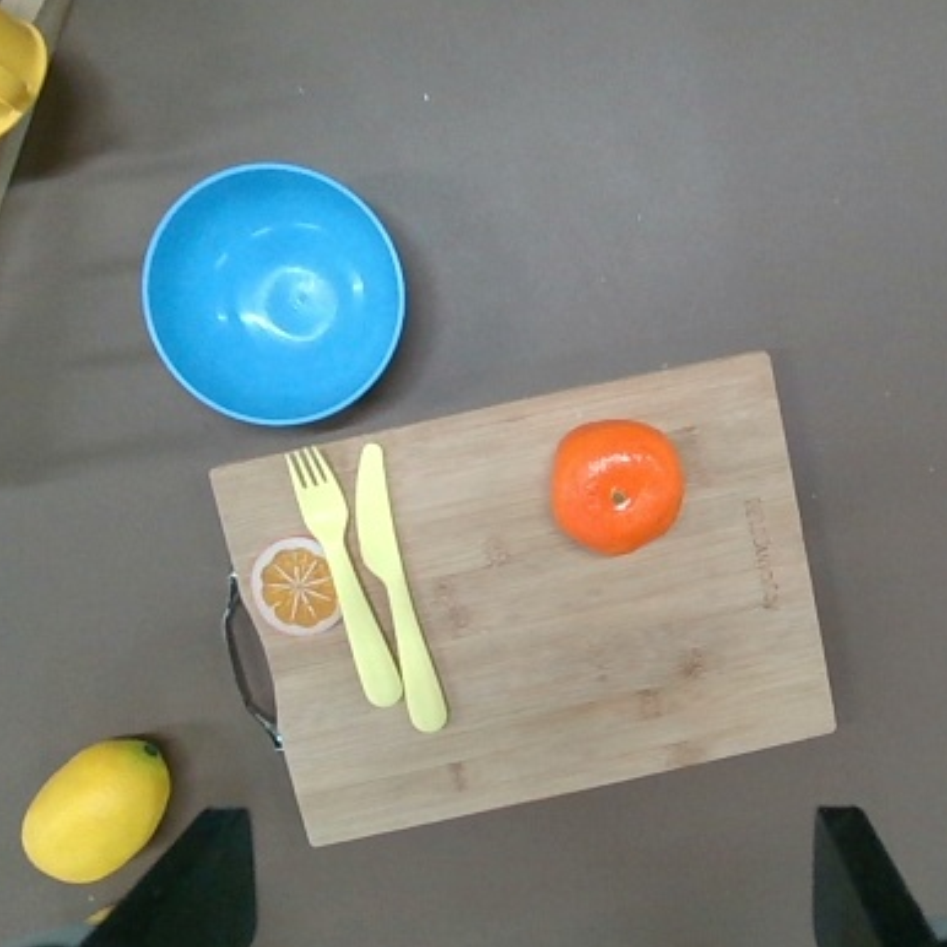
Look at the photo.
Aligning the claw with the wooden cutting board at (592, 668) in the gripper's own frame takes 7 millimetres right and 92 millimetres down.
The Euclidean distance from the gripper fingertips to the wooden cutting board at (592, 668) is 408 millimetres.
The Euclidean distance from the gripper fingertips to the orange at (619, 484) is 342 millimetres.
